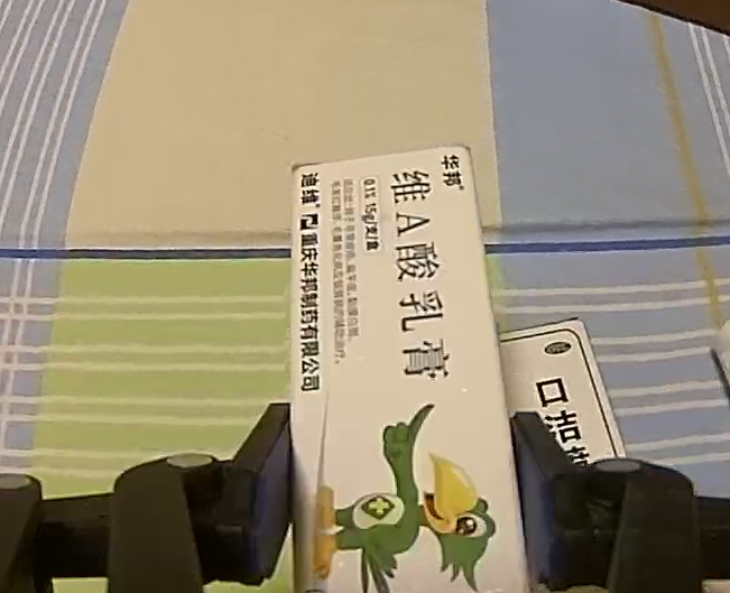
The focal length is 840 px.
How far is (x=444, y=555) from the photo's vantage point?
0.13 meters

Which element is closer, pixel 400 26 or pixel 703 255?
pixel 703 255

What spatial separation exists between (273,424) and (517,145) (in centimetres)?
17.8

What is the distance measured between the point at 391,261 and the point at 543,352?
8.2 centimetres

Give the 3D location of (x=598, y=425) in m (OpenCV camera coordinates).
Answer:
(0.061, 0.035, 0.213)

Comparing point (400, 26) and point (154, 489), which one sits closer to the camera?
point (154, 489)

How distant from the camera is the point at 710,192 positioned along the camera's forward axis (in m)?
0.28

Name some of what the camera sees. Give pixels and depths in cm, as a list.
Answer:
- white carton (400, 364): 14.6 cm

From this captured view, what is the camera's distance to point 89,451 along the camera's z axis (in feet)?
0.79

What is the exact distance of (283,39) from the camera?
310 mm

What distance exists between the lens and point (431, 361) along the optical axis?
5.72 inches

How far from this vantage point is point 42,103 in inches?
11.72

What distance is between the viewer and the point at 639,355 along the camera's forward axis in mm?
254

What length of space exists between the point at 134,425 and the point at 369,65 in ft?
0.51

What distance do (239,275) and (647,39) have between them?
0.19 m

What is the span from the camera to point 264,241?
273mm

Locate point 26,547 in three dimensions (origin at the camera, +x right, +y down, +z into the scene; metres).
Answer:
(-0.039, 0.029, 0.088)

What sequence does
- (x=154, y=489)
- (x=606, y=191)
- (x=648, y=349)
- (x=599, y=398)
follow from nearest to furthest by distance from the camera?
1. (x=154, y=489)
2. (x=599, y=398)
3. (x=648, y=349)
4. (x=606, y=191)
